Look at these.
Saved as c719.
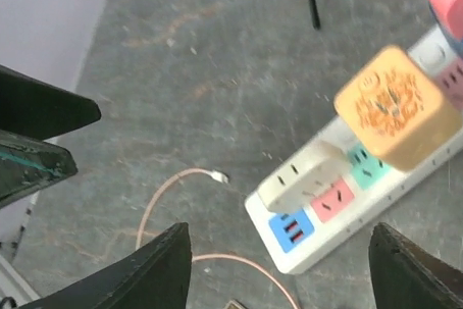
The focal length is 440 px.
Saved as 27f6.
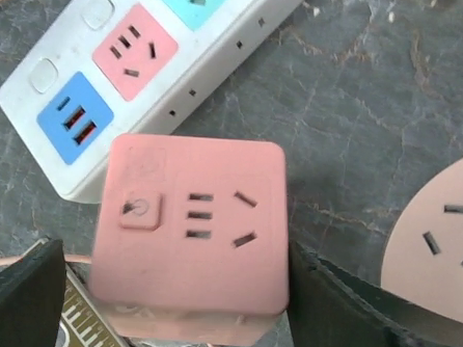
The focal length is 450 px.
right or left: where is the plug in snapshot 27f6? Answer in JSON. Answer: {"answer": "left"}
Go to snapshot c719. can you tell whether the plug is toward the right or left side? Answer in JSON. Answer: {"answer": "right"}
